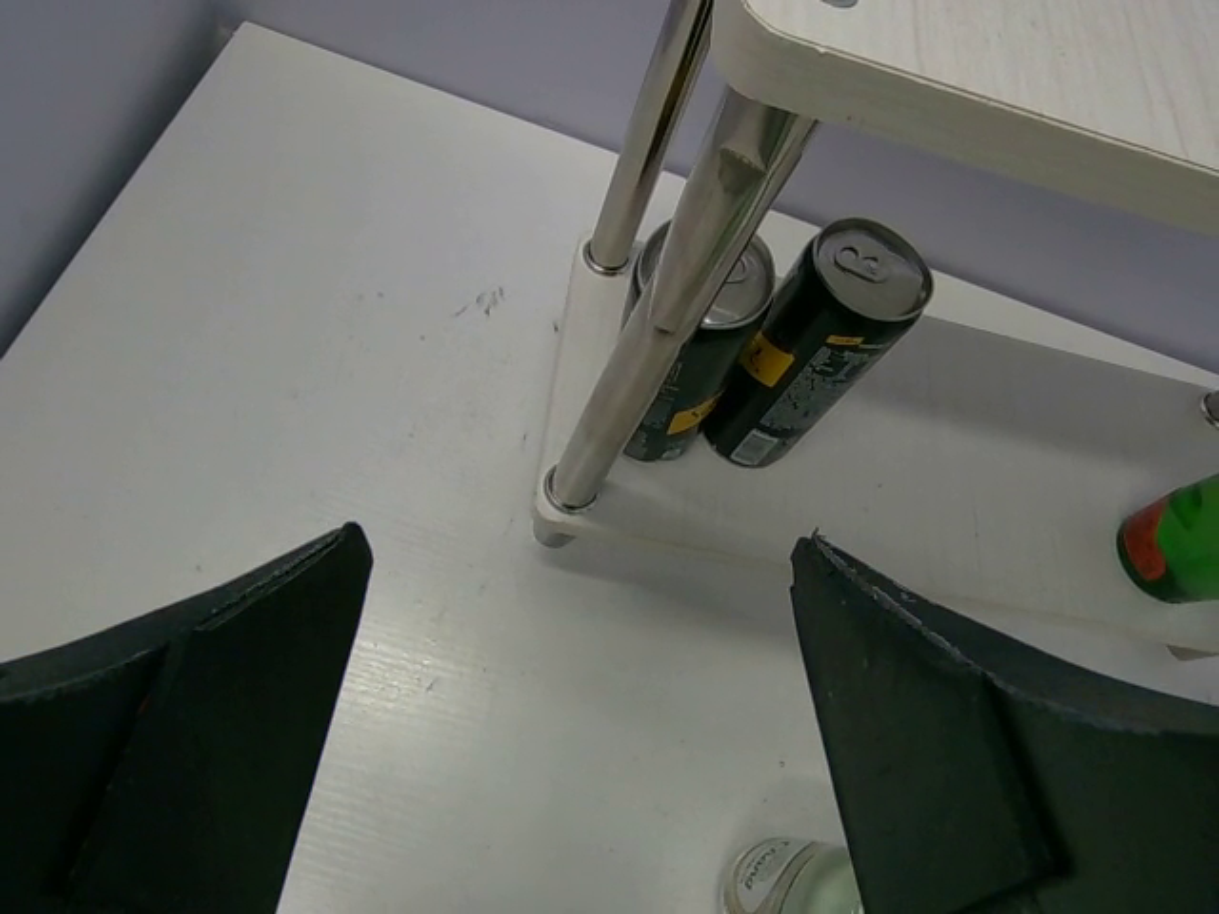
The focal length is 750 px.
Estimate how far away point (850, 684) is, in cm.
11.4
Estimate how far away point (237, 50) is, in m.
0.547
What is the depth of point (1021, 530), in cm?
45.7
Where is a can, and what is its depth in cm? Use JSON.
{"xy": [858, 286], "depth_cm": 30.7}
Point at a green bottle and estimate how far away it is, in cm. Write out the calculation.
Pixel: (1166, 541)
Endpoints: (1168, 496), (1168, 600)
Span in the image = 600 - 496 = 104 px
Real span ≈ 6.4 cm
Depth = focal length · real span / span in the image = 750 · 6.4 / 104 = 46.2 cm
